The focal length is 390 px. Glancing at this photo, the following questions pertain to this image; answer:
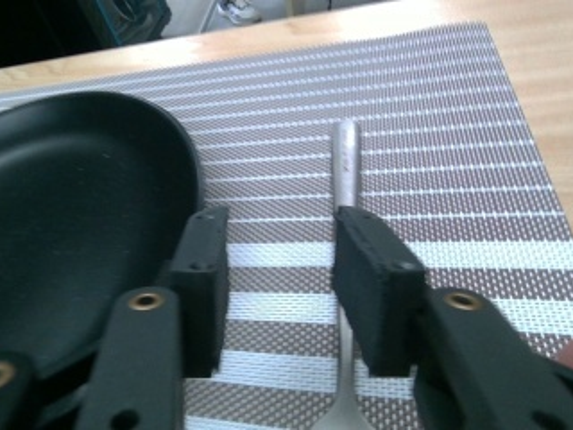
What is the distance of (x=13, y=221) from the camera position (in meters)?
0.184

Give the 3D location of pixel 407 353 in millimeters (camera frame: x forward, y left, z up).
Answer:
(78, -23, -27)

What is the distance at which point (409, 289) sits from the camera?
75 mm

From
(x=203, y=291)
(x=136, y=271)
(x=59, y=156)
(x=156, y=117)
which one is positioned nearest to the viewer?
(x=203, y=291)

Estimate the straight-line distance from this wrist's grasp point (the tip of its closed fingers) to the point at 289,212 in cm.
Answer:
5.9

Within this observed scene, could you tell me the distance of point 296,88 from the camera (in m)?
0.227

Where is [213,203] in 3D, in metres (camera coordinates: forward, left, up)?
(0.182, 0.035, 0.006)

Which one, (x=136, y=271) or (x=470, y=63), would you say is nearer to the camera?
(x=136, y=271)

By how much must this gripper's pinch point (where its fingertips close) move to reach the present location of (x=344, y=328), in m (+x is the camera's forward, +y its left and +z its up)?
(0.022, -0.022, -0.032)

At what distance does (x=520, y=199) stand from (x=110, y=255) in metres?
0.167

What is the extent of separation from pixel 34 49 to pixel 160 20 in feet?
2.244

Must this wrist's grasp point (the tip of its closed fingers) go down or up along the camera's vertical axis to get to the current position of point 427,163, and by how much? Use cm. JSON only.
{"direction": "up", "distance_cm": 2.9}

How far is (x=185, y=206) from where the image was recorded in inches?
5.97

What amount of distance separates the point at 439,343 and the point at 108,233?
148 mm

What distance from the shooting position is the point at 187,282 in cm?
7.2

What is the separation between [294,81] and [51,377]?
0.678 feet

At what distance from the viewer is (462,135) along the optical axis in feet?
0.601

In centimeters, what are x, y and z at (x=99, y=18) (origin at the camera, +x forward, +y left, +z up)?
(123.3, 62.3, 65.4)

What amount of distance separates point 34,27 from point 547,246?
134.4cm

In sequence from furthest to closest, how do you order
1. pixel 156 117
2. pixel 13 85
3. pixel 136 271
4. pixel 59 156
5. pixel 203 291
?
pixel 13 85, pixel 59 156, pixel 156 117, pixel 136 271, pixel 203 291

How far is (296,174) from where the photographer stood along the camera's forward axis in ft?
0.607

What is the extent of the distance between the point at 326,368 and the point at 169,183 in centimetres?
9.9

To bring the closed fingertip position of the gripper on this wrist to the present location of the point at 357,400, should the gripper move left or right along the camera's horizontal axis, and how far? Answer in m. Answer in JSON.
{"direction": "right", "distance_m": 0.024}

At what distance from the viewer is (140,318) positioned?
64mm

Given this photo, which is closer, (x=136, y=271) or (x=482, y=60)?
(x=136, y=271)

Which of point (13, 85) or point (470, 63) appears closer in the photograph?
point (470, 63)

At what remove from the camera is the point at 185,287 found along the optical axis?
72mm
